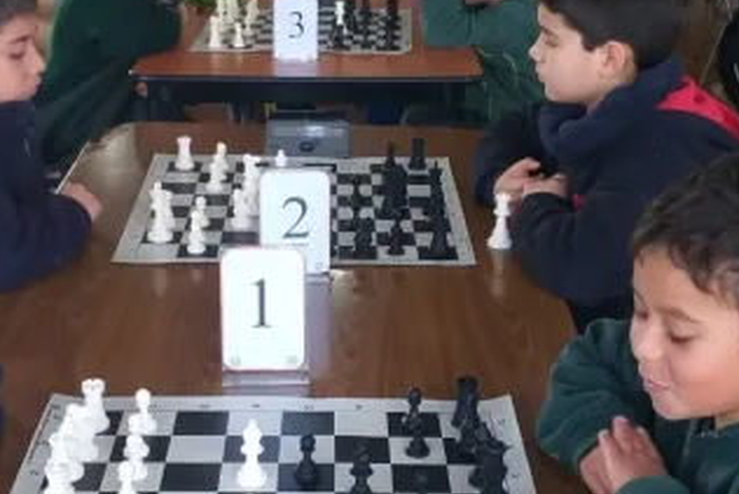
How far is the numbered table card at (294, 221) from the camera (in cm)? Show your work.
Edges: (307, 167), (307, 274)
Actual span ≈ 14.9 cm
Span in the image = 274 - 167 = 107 px
Focal length ≈ 1350 px
Distance from the camera = focal length · actual span / span in the image = 1350 · 14.9 / 107 = 188.0 cm
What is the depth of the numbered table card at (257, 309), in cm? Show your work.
Edges: (262, 246), (262, 372)
Actual span ≈ 14.6 cm
Span in the image = 372 - 246 = 126 px
Distance from the camera = focal length · actual span / span in the image = 1350 · 14.6 / 126 = 156.4 cm
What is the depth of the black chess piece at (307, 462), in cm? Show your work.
Edges: (303, 434), (310, 490)
Actual span ≈ 5.6 cm
Span in the image = √((310 - 303)² + (490 - 434)²) = 56 px
Distance from the camera = focal length · actual span / span in the image = 1350 · 5.6 / 56 = 135.0 cm
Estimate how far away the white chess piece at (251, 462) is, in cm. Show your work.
Edges: (249, 420), (256, 490)
Actual span ≈ 7.0 cm
Span in the image = √((256 - 249)² + (490 - 420)²) = 70 px
Distance from the camera = focal length · actual span / span in the image = 1350 · 7.0 / 70 = 135.0 cm
